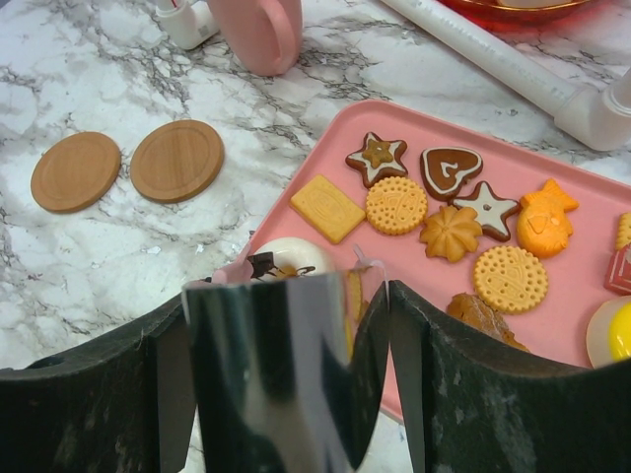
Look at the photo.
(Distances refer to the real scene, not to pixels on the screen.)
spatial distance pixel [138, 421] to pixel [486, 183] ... 28.0 cm
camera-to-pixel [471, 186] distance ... 30.1 cm
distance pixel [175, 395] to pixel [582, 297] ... 26.7 cm
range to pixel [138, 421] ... 8.4 cm
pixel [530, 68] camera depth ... 31.2 cm
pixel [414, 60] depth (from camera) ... 36.9 cm
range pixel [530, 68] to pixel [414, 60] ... 10.4 cm
